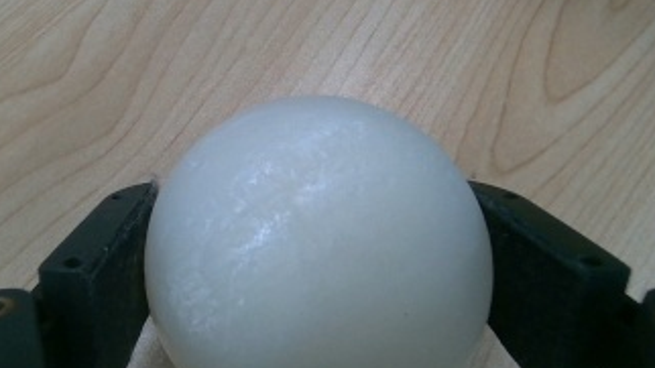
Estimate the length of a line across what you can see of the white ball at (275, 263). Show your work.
Real size ≈ 5.9 cm
Opposite edges: (147, 263), (491, 263)
Size in the image = 491 - 147 = 344 px
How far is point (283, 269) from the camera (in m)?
0.066
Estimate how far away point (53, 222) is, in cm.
11.7
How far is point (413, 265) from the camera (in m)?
0.068
